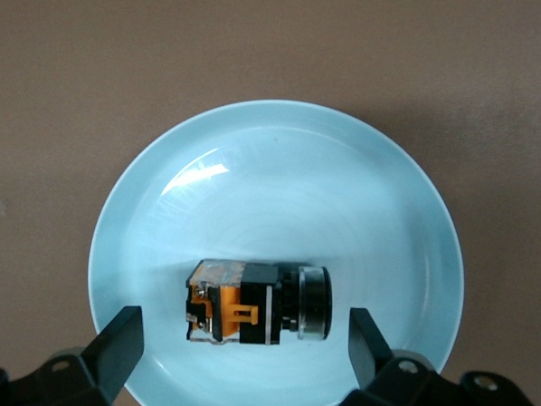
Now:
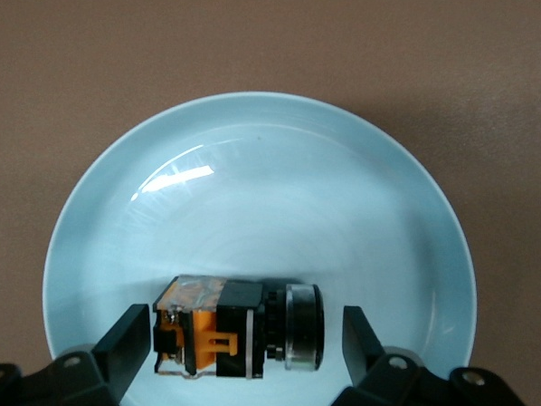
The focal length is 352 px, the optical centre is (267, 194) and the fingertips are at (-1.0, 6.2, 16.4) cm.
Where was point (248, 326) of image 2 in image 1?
[267, 300]
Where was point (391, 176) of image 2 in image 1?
[391, 173]
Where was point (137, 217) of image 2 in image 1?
[168, 208]
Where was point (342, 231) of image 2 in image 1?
[347, 221]
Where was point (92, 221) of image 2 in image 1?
[130, 211]
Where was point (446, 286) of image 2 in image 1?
[438, 270]
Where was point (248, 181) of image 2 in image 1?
[265, 177]
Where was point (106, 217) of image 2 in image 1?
[141, 208]
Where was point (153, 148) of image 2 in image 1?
[183, 147]
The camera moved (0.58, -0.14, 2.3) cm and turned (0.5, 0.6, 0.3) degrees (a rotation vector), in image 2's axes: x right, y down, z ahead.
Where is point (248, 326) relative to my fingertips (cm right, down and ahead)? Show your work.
Match in image 1: (267, 300)
Lens distortion: small
Without the rotation = (267, 300) rotated by (-0.5, -0.6, -0.3) degrees = (264, 303)
Disparity in y = 303 - 326 = -23 px
Pixels from centre = 303 - 194 = 109 px
Depth = (focal length * move down - pixels from centre * move ahead) / disparity = (352 * (-0.14) - 109 * 2.3) / (-23) = (-49.28 - 250.7) / (-23) = -299.98 / (-23) = 13.0 cm
Right of the camera = (x - centre x) * depth / focal length = (248 - 267) * 13.0 / 352 = -0.7 cm
Down from the camera = (y - centre y) * depth / focal length = (326 - 194) * 13.0 / 352 = 4.9 cm
Offset = (right, down, depth) - fingertips = (-0.7, 4.9, 13.0) - (-1.0, 6.2, 16.4) = (0.3, -1.3, -3.4) cm
Between the fingers? maybe
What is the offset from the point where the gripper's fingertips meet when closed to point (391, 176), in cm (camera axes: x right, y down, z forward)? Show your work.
Match in image 1: (391, 173)
Lens distortion: small
Without the rotation = (391, 173) rotated by (-0.5, -0.6, -0.3) degrees = (387, 176)
Disparity in x = 387 - 391 = -4 px, too small to triangulate
Depth: about 14.7 cm
Right of the camera = (x - centre x) * depth / focal length = (391 - 267) * 14.7 / 352 = 5.2 cm
Down from the camera = (y - centre y) * depth / focal length = (176 - 194) * 14.7 / 352 = -0.8 cm
Offset = (right, down, depth) - fingertips = (5.2, -0.8, 14.7) - (-1.0, 6.2, 16.4) = (6.2, -7.0, -1.7) cm
Between the fingers? no
